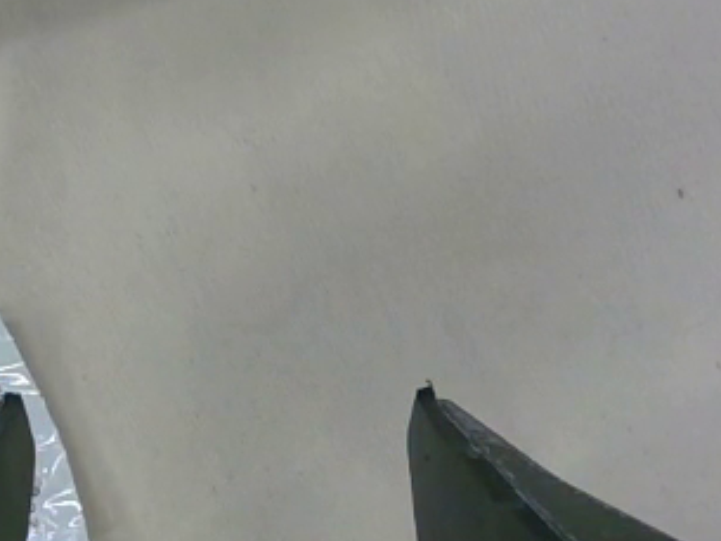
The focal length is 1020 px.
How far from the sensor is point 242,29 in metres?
0.25

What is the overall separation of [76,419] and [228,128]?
3.09 inches

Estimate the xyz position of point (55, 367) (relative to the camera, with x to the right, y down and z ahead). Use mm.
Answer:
(-71, 22, 230)

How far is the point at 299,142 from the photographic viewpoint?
25.0cm

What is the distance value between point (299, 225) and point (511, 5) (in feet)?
0.26

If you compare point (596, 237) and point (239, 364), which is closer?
point (239, 364)

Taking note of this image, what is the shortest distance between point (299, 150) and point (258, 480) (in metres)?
0.08

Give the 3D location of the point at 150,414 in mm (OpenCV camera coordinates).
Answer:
(-49, 33, 231)

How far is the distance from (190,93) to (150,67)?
0.01 meters

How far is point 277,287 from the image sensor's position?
24.2 cm

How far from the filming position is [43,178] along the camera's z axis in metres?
0.24

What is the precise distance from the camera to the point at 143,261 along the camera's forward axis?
0.24 m

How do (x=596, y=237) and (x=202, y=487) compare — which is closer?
(x=202, y=487)

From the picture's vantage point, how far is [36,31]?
0.24 metres

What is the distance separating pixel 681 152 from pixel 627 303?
4.1 centimetres

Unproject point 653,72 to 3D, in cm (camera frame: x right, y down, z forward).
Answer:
(7.2, -4.9, 26.8)

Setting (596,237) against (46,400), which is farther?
(596,237)

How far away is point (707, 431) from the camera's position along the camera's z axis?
0.824 ft

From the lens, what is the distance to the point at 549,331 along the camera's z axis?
0.820 feet

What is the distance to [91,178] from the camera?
240mm

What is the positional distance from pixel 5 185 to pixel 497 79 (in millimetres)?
123
